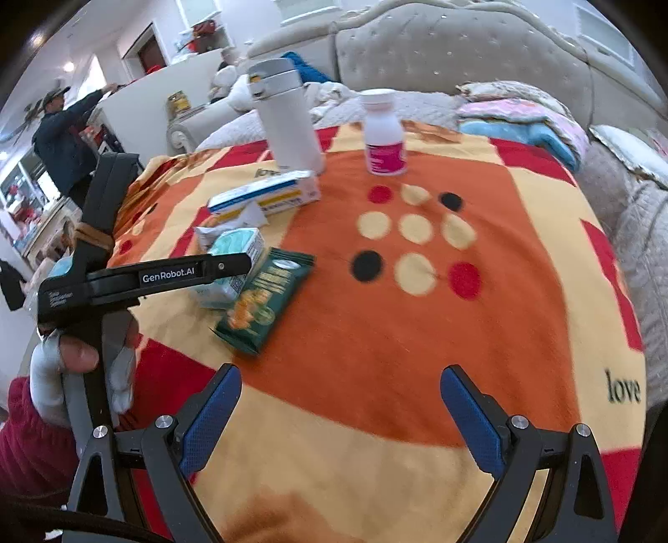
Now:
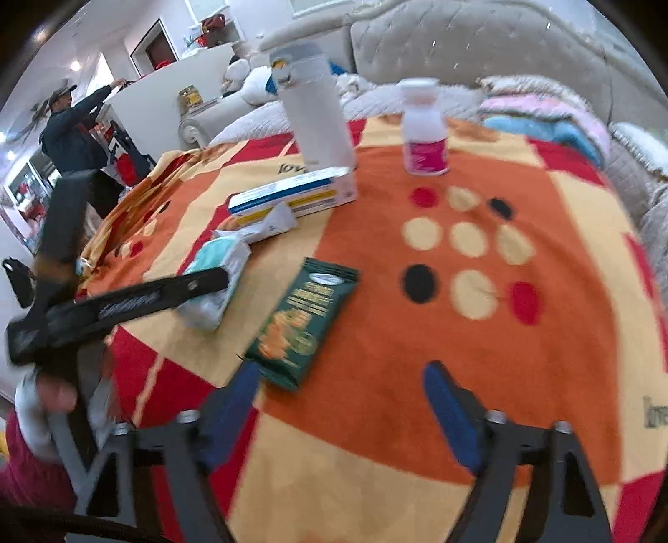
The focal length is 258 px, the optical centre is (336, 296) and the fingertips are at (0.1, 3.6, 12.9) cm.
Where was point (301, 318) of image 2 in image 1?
[263, 295]
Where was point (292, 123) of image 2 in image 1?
[266, 132]
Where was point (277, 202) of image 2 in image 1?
[249, 201]
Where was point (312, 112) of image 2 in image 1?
[284, 123]
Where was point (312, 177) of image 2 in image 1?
[281, 179]
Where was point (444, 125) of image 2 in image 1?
[404, 130]
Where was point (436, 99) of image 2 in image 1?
[392, 106]
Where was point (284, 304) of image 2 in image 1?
[250, 285]
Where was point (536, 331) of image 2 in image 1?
[474, 305]
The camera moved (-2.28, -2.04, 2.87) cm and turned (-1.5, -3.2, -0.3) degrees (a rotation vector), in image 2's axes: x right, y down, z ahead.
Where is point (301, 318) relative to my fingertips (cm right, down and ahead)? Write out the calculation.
Same point in image 1: (263, 295)
Lens distortion: small
Corrected for the turn = (263, 295) rotated by (1.5, 3.2, 0.3) degrees = (278, 288)
Parallax in y = 288 − 318 = -30 px
Pixels from centre = 288 − 296 = -8 px
Depth = (focal length × move down − pixels from centre × move ahead) ÷ parallax = (258 × (-2.04) − (-8) × 2.87) ÷ (-30) = (-526.32 − (-22.96)) ÷ (-30) = -503.36 ÷ (-30) = 16.8 cm
Right of the camera = (x − centre x) × depth ÷ focal length = (301 − 336) × 16.8 ÷ 258 = -2.3 cm
Down from the camera = (y − centre y) × depth ÷ focal length = (318 − 296) × 16.8 ÷ 258 = 1.4 cm
Offset = (right, down, depth) − fingertips = (-2.3, 1.4, 16.8) − (0.1, 3.6, 12.9) = (-2.4, -2.2, 3.9) cm
Between the fingers? no
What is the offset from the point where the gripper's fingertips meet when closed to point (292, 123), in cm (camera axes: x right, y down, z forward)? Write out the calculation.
Same point in image 1: (266, 132)
Lens distortion: too large to triangulate
Estimated depth ≈ 24.2 cm
Right of the camera ≈ -5.0 cm
Down from the camera ≈ -19.8 cm
Offset = (right, down, depth) − fingertips = (-5.0, -19.8, 24.2) − (0.1, 3.6, 12.9) = (-5.1, -23.4, 11.3) cm
Between the fingers? no
